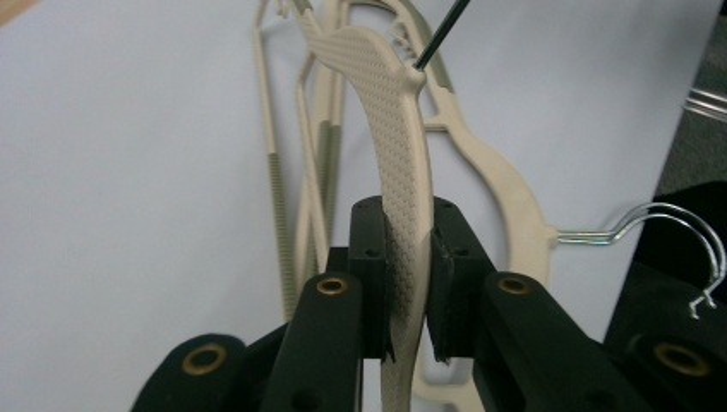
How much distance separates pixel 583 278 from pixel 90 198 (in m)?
0.287

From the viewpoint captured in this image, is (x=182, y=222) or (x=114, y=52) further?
(x=114, y=52)

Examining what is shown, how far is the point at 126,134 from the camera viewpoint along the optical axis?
0.252 meters

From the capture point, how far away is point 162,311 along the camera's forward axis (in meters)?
0.194

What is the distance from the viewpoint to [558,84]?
237 millimetres

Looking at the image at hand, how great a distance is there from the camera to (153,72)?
276 mm

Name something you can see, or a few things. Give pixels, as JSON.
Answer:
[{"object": "beige hanger", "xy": [403, 162]}]

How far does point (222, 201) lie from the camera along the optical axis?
0.221 meters

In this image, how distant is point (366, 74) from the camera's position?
0.098m

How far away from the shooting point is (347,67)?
112mm

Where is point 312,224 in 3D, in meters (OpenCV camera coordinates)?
(-0.028, 0.010, 0.208)

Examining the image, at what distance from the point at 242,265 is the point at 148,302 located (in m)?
0.053

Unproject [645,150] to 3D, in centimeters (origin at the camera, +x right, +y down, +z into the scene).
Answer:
(16.1, -3.2, 21.0)

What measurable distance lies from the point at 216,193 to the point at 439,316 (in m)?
0.181

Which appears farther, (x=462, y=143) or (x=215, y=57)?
(x=215, y=57)

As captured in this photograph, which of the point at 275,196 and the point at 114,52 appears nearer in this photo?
the point at 275,196

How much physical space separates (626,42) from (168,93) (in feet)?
1.043

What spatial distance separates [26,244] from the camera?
8.64 inches
